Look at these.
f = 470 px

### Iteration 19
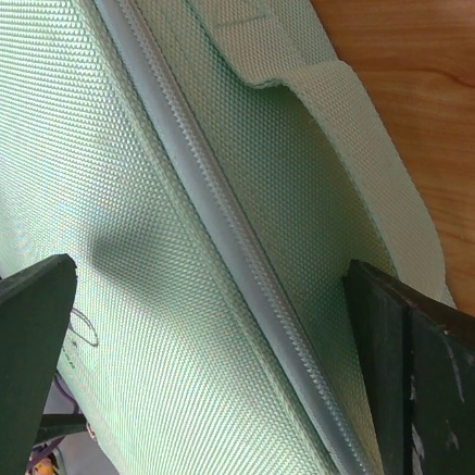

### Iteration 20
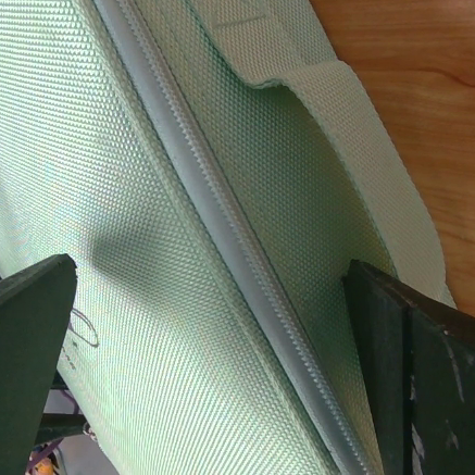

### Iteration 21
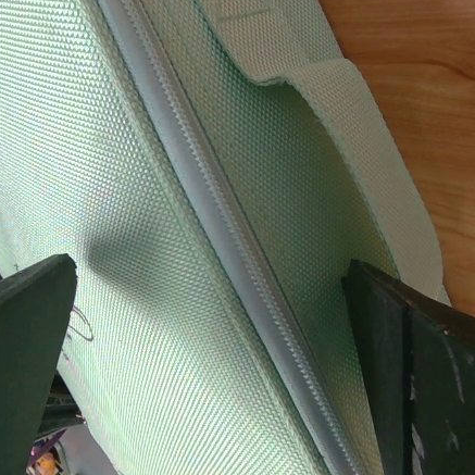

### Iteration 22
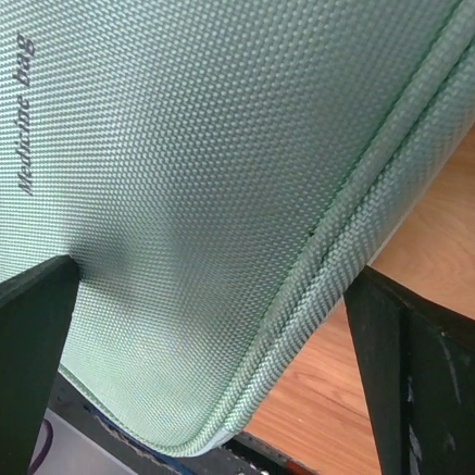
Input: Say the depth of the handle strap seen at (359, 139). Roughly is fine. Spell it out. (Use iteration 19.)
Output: Thirteen centimetres
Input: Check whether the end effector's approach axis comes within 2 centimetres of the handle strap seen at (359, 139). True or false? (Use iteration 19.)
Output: False
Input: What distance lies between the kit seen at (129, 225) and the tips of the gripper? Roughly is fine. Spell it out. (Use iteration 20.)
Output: Three centimetres
